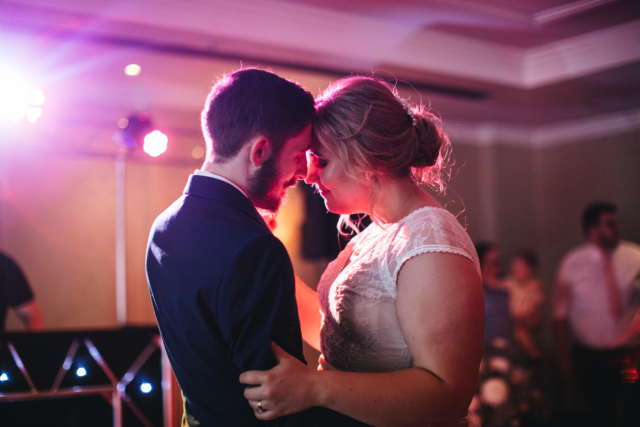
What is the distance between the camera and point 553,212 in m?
6.36

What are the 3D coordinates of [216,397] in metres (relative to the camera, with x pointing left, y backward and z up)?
(0.22, -1.10, -0.40)

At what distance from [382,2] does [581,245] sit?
421 centimetres

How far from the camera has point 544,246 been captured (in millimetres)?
6477

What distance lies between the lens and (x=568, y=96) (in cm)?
499

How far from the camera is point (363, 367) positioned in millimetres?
1350

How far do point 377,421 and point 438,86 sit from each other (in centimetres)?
384

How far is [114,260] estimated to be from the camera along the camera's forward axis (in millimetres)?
4082

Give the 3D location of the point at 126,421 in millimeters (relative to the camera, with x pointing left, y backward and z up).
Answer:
(1265, -3305, -1358)

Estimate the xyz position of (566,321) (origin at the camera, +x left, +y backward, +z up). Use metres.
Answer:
(-2.10, -4.30, -0.92)

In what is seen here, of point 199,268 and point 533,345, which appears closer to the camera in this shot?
point 199,268

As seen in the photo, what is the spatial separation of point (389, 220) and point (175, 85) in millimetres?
3498

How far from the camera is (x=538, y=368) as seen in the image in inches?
197

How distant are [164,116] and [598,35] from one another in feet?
11.9

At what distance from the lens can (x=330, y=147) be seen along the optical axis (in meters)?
1.38

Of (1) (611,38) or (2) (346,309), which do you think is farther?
(1) (611,38)

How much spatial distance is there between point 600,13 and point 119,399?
4.09 meters

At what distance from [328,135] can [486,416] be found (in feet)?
9.54

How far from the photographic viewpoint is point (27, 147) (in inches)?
149

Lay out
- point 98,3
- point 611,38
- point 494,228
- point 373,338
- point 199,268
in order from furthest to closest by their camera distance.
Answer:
1. point 494,228
2. point 611,38
3. point 98,3
4. point 373,338
5. point 199,268

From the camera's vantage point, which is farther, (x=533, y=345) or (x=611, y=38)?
(x=533, y=345)

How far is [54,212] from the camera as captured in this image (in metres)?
3.85

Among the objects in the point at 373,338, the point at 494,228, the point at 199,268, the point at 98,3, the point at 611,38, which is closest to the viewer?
the point at 199,268
